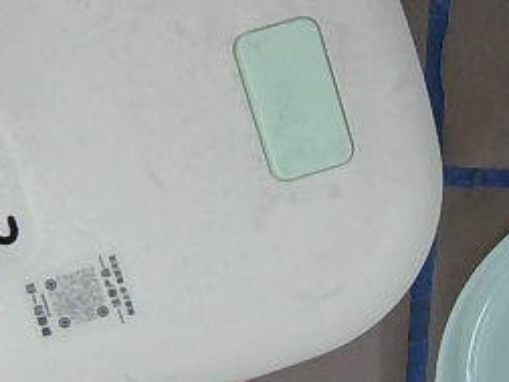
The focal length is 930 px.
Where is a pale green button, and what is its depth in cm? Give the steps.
Location: (287, 79)
Endpoints: (272, 27), (316, 172)
Size in pixels = √((316 − 272)² + (172 − 27)²) = 152 px
True size ≈ 4.4 cm
Distance from the camera = focal length × true size ÷ size in pixels = 930 × 4.4 ÷ 152 = 26.9 cm
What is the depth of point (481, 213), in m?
0.47
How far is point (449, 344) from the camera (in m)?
0.46
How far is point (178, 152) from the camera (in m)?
0.28
